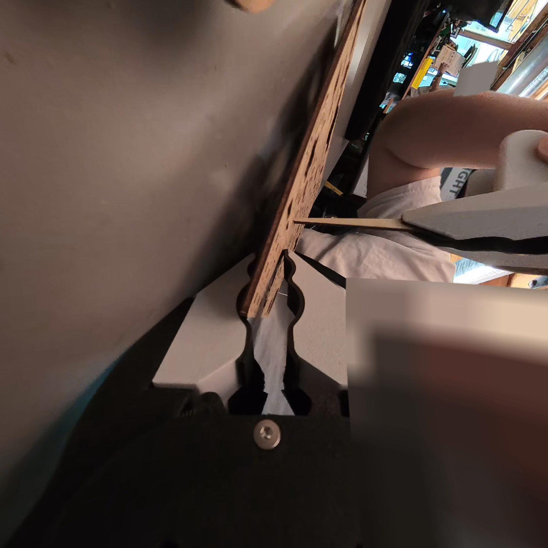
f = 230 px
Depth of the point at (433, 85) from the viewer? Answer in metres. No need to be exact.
3.73 m.

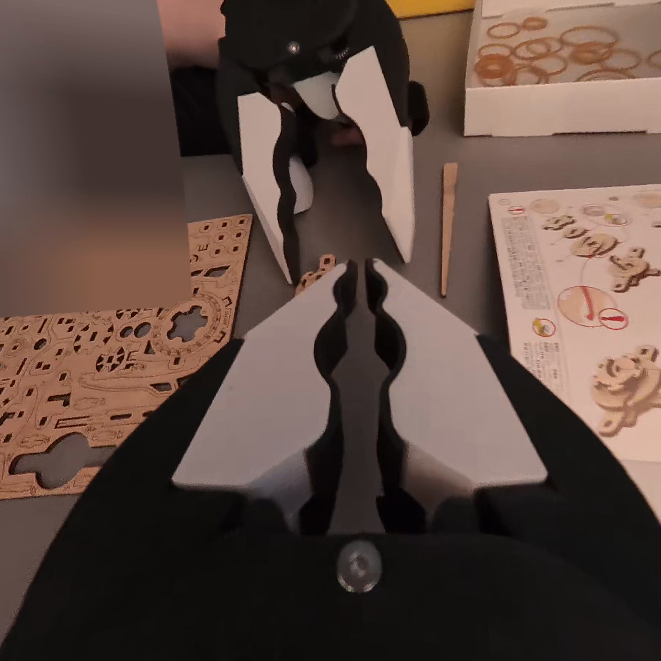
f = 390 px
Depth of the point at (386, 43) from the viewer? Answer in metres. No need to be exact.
0.17 m.

